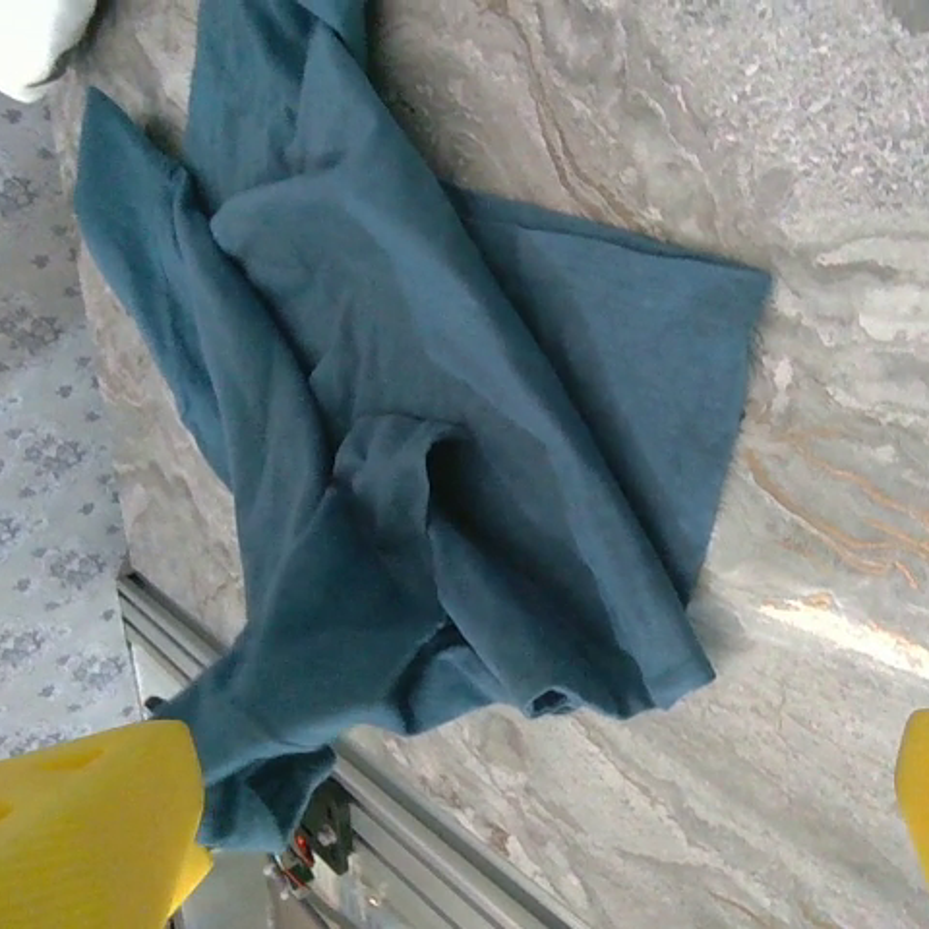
Determine whether the teal shirt at 444,446 is within 20 inches of the end-effector fingertips. Write 1 for yes and 0 for no.
1
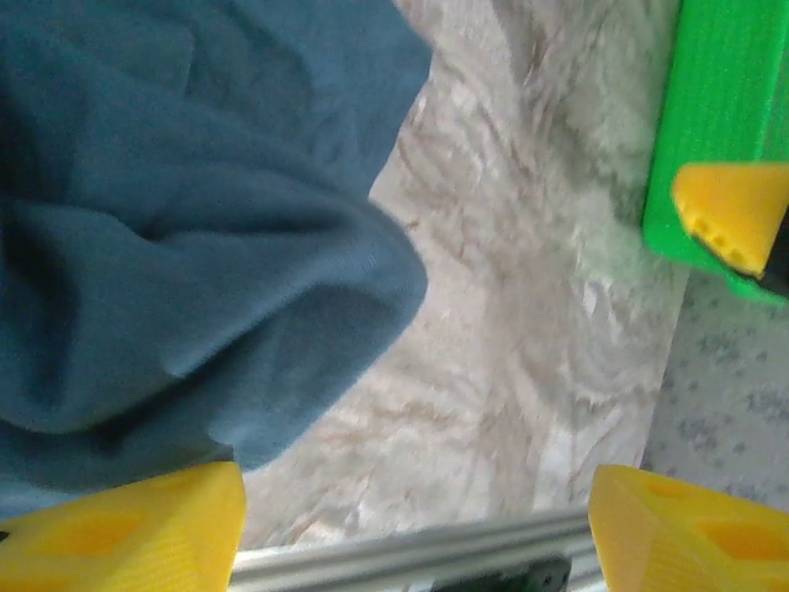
Determine whether the teal shirt at 186,247 is within 7 inches of the end-effector fingertips. Write 1 for yes and 0 for no.
1
